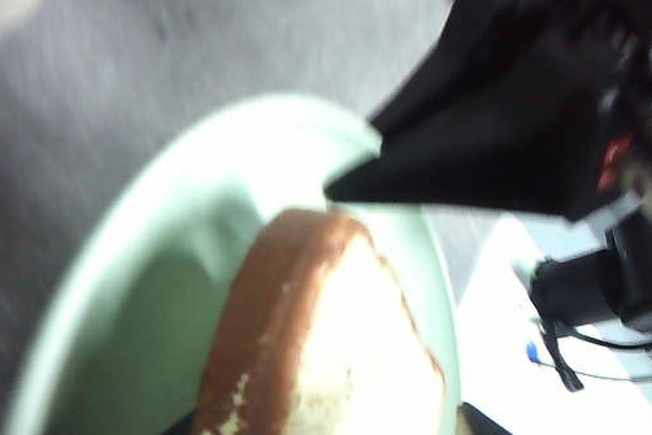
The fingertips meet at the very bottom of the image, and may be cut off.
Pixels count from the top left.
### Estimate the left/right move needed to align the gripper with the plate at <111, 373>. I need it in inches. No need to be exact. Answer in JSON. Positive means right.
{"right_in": -2}

